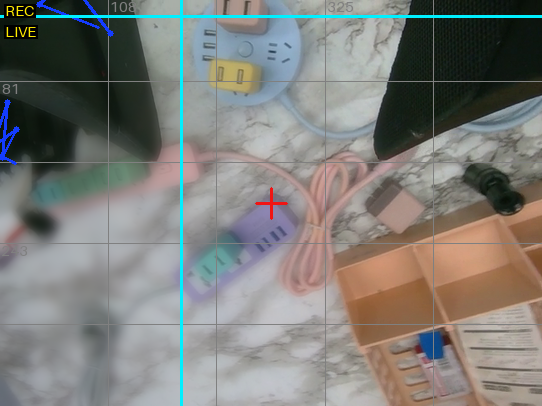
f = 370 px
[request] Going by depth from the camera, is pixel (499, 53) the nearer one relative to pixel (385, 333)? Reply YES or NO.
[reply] YES
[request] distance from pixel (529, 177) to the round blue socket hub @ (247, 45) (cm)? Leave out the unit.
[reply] 30.6
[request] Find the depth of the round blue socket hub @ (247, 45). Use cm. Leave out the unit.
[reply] 35.1
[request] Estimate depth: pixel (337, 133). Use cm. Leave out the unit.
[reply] 37.1
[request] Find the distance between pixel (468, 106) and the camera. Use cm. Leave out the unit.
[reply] 9.1
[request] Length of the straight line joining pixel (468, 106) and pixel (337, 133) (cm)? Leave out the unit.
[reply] 28.5
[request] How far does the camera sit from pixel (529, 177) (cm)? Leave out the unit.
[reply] 37.3
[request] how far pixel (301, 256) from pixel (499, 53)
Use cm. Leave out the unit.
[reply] 36.4
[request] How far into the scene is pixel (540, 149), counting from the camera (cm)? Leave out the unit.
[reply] 36.5
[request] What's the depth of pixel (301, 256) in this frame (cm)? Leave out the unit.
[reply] 42.7
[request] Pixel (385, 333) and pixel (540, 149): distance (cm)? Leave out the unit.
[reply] 23.1
